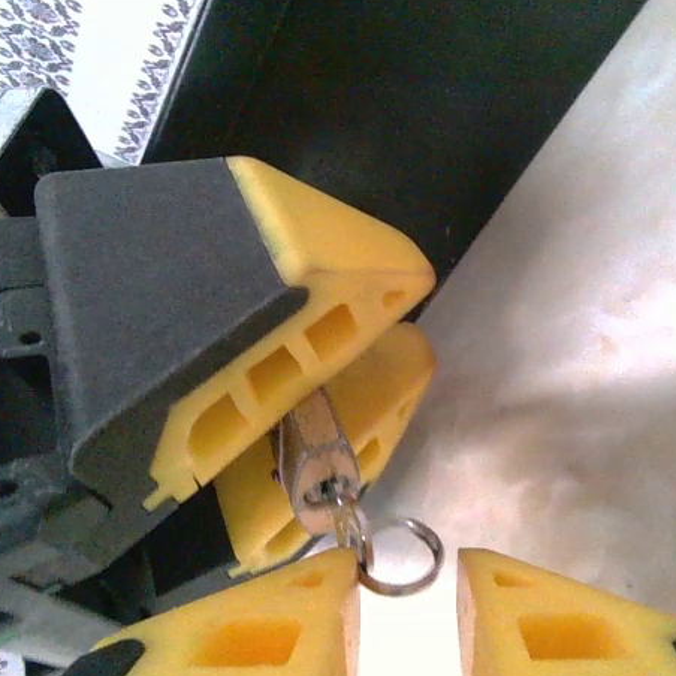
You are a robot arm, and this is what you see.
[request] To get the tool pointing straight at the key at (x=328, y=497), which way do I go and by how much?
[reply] Just 15 millimeters to the left and 3 millimeters up.
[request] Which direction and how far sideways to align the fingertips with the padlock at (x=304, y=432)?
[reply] Around 18 millimeters to the left.
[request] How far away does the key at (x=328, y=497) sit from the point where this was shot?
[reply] Its depth is about 107 millimeters.
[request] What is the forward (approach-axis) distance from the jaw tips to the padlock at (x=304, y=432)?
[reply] Approx. 15 millimeters.
